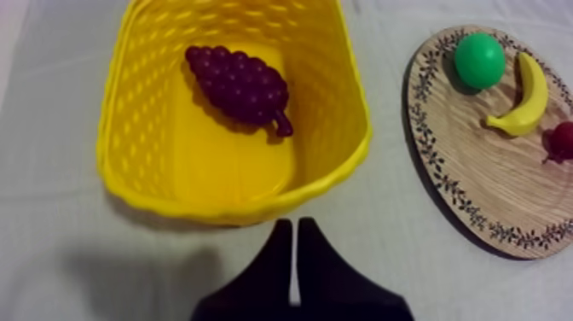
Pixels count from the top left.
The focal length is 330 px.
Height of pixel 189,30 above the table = 4 cm
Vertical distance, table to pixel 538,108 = 4 cm
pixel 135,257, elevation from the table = 0 cm
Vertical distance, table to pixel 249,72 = 5 cm
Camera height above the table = 31 cm
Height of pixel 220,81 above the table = 5 cm
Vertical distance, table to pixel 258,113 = 4 cm
